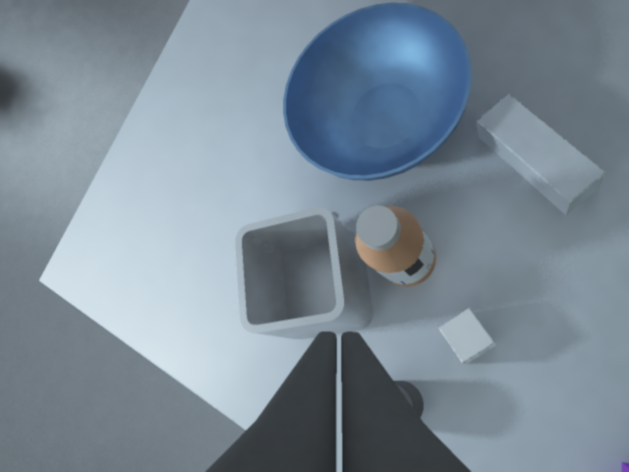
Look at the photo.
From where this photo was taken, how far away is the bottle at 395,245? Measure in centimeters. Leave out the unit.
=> 36.1
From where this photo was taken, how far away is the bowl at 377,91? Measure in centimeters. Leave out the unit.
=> 50.5
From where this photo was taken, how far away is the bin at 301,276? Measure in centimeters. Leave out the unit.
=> 48.6
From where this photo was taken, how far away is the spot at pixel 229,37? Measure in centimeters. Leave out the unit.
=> 60.3
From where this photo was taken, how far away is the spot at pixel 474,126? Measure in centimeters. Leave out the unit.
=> 46.3
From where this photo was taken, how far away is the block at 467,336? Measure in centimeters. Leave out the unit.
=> 38.5
